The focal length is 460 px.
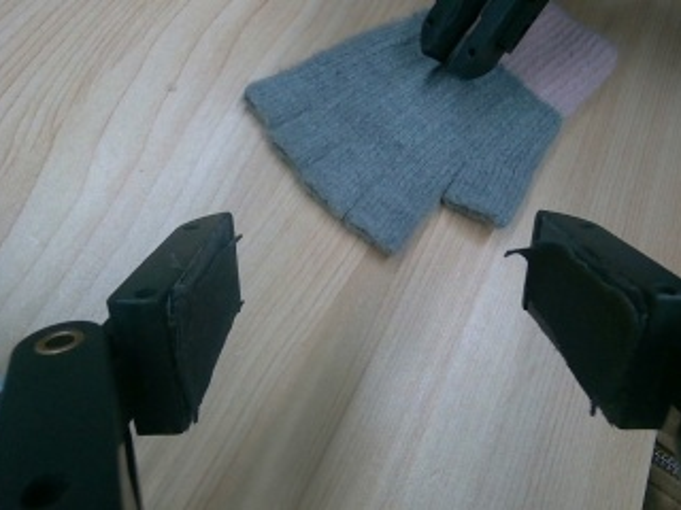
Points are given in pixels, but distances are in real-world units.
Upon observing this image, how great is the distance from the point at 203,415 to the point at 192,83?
0.439ft

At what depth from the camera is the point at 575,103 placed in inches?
8.81

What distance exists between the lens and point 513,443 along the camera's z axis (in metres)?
0.160

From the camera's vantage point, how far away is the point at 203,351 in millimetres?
84

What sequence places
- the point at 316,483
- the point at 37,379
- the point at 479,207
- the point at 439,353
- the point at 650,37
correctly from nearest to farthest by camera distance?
the point at 37,379
the point at 316,483
the point at 439,353
the point at 479,207
the point at 650,37

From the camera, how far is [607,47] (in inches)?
9.56

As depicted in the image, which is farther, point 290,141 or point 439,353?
point 290,141

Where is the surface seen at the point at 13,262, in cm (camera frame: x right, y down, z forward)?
(-11.1, 0.3, 15.8)

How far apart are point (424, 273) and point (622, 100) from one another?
0.490 feet

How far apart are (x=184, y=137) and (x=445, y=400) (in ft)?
0.468

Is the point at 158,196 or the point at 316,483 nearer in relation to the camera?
the point at 316,483

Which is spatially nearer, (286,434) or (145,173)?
(286,434)

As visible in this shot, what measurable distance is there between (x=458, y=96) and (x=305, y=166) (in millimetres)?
83

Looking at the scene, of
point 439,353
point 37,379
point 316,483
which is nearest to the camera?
point 37,379

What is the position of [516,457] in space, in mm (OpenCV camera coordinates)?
(61, 71, 159)

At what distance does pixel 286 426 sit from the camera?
15.2cm

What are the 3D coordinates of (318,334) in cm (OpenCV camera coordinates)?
(-0.8, 2.8, 16.4)

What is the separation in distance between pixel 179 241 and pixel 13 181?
11.9cm

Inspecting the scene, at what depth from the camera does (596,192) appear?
0.675 ft

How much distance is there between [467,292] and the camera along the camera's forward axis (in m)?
0.179

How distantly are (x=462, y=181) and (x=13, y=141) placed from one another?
0.176m

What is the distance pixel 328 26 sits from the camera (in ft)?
0.718

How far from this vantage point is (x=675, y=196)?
21.2 centimetres
